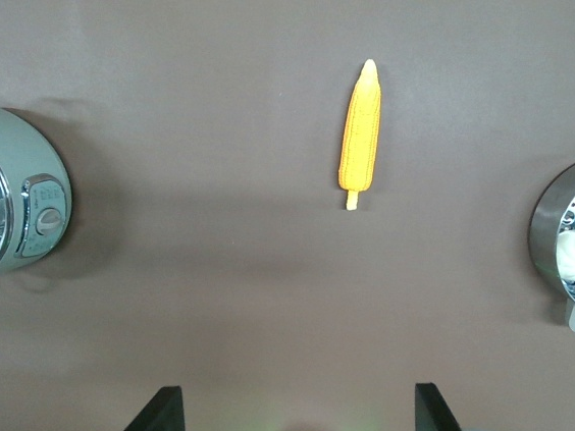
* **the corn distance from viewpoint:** 53.9 centimetres
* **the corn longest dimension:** 20.6 centimetres
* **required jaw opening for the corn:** 4.5 centimetres
